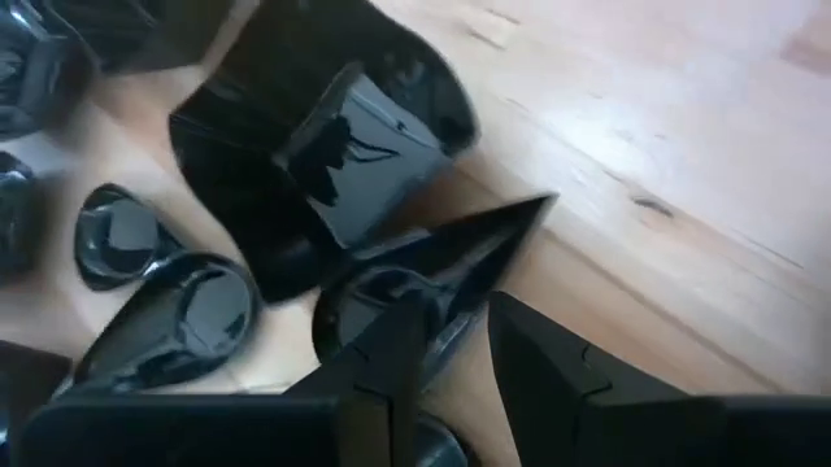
lateral move to align with the teardrop-shaped black plate at pixel x=183, y=324 (centimetres; positive means right): -10.7
the teardrop-shaped black plate at pixel x=183, y=324 depth along approach from the gripper tips (centimetres): 5.4
the teardrop-shaped black plate at pixel x=183, y=324 height off gripper centerline, wrist view (centimetres; use signs: + is down): +4.1
